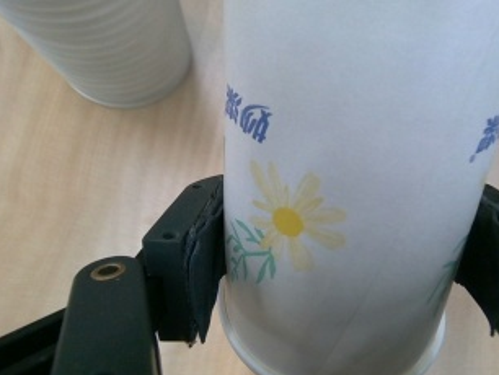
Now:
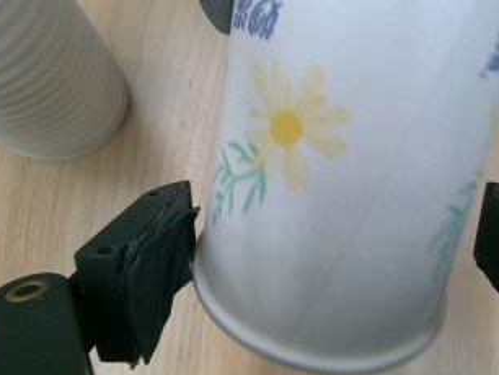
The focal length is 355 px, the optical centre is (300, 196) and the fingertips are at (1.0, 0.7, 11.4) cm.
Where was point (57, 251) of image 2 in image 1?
[114, 193]
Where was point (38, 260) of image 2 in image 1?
[96, 198]
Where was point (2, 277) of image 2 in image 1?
[62, 213]
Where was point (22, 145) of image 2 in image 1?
[88, 91]
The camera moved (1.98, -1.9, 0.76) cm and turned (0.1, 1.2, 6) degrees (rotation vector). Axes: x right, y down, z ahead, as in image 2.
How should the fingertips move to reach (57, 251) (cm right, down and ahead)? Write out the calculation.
Same point in image 1: (114, 193)
Lens distortion: small
Without the rotation = (114, 193) rotated by (-0.1, -1.2, -6) degrees = (105, 214)
Disparity in x = 105 - 57 = 48 px
Pixels from centre = 105 - 300 = -195 px
Depth = (focal length · move right - pixels from centre · move ahead) / disparity = (355 · 1.98 - (-195) · 0.76) / 48 = (702.9 - (-148.2)) / 48 = 851.1 / 48 = 17.7 cm
Right of the camera = (x - centre x) · depth / focal length = (57 - 300) · 17.7 / 355 = -12.1 cm
Down from the camera = (y - centre y) · depth / focal length = (251 - 196) · 17.7 / 355 = 2.7 cm
From the fingertips = (right, down, depth) - fingertips = (-12.1, 2.7, 17.7) - (1.0, 0.7, 11.4) = (-13.1, 2.0, 6.3) cm
Would the fingertips close on that exact spot? no
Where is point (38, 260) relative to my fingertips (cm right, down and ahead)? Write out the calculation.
Same point in image 1: (96, 198)
Lens distortion: small
Without the rotation = (96, 198) rotated by (-0.1, -1.2, -6) degrees = (87, 221)
Disparity in x = 87 - 38 = 49 px
Pixels from centre = 87 - 300 = -213 px
Depth = (focal length · move right - pixels from centre · move ahead) / disparity = (355 · 1.98 - (-213) · 0.76) / 49 = (702.9 - (-161.88)) / 49 = 864.78 / 49 = 17.6 cm
Right of the camera = (x - centre x) · depth / focal length = (38 - 300) · 17.6 / 355 = -13.0 cm
Down from the camera = (y - centre y) · depth / focal length = (260 - 196) · 17.6 / 355 = 3.2 cm
From the fingertips = (right, down, depth) - fingertips = (-13.0, 3.2, 17.6) - (1.0, 0.7, 11.4) = (-14.0, 2.5, 6.2) cm
Would the fingertips close on that exact spot? no
